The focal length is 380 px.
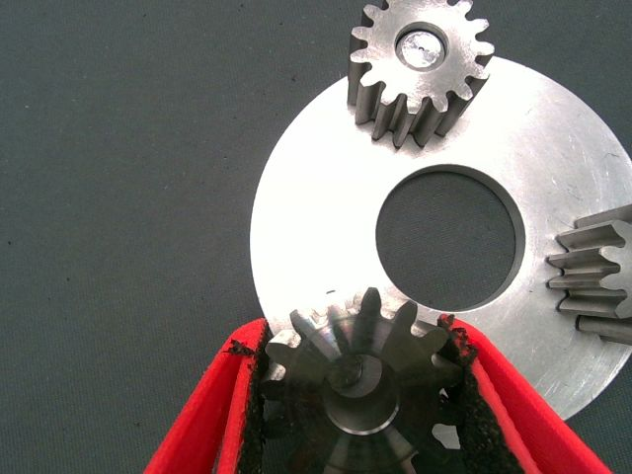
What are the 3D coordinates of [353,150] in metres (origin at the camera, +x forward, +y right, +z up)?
(0.137, 0.011, 0.029)

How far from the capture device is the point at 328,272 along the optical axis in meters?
0.13

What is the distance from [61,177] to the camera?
5.43 inches

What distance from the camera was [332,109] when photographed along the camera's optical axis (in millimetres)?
140

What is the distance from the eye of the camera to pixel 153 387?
12.8 cm

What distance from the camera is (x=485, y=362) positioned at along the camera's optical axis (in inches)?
3.10

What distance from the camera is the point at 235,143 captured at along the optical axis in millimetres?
143

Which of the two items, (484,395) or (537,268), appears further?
(537,268)

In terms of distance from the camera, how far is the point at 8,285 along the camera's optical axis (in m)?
0.13

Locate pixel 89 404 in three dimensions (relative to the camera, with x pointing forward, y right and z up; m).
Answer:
(0.126, -0.078, -0.058)

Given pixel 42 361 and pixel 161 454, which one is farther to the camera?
pixel 42 361

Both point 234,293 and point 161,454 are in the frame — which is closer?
point 161,454

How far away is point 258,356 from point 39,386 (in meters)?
0.10

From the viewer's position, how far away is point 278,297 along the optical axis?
12.9cm

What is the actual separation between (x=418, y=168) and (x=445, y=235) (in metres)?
0.03

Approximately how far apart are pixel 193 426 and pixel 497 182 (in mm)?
120

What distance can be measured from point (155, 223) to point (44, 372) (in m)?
0.06

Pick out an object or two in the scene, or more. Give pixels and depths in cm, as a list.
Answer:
- smaller gear (360, 370): 8.1 cm
- round plate (316, 227): 13.3 cm
